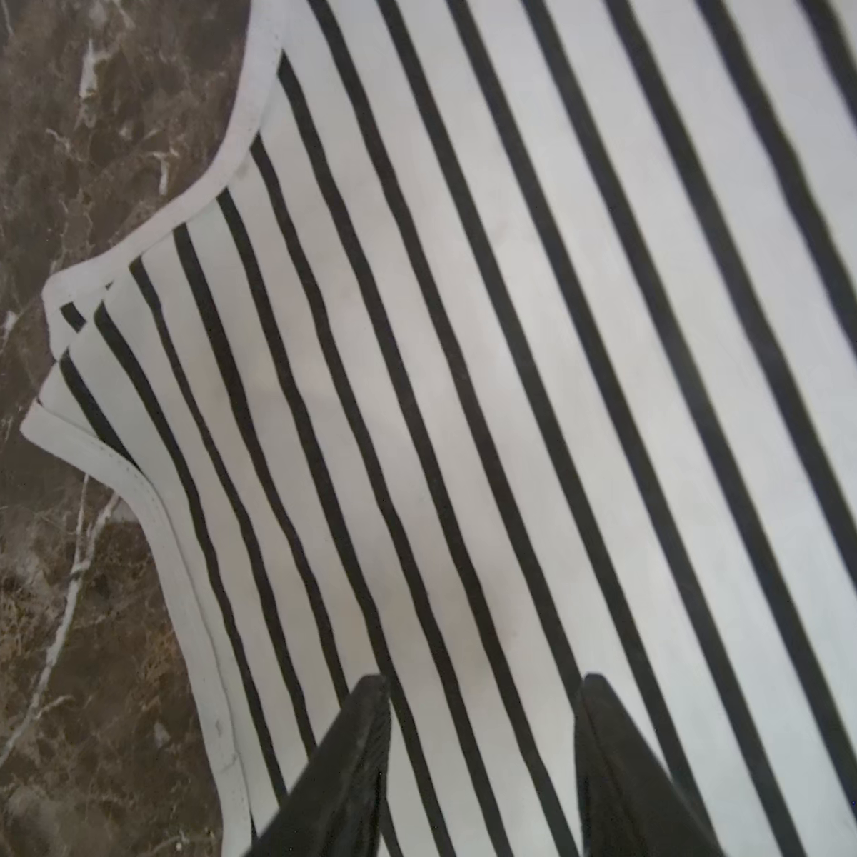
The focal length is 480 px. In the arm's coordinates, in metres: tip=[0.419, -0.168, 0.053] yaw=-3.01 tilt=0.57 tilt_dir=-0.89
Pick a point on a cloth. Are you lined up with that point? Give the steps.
Cloth: at (633, 341)
Spot straight below the gripper: (527, 621)
Offset right in the picture ~ 0.028 m
Offset up in the picture ~ 0.072 m
Picture right, in the arm's axes = (cos(yaw), sin(yaw)) = (cos(-3.01), sin(-3.01)) = (-0.991, -0.131)
Picture up, in the arm's axes = (-sin(yaw), cos(yaw)) = (0.131, -0.991)
Move = offset right * picture right + offset up * picture up = 0.028 * (-0.991, -0.131) + 0.072 * (0.131, -0.991) = (-0.018, -0.075) m
New position = tip + move = (0.419, -0.168) + (-0.018, -0.075) = (0.401, -0.243) m
Distance to move = sqrt((-0.018)**2 + (-0.075)**2) = 0.077 m
Lined up (within 0.02 m)? 0.077 >= 0.02, so no
